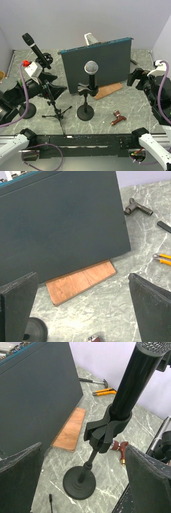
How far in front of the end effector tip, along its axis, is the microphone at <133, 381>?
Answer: The approach depth from the fingertips to the microphone at <133, 381> is about 99 millimeters.
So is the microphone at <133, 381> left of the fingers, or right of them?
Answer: The microphone at <133, 381> lies to the gripper's right.
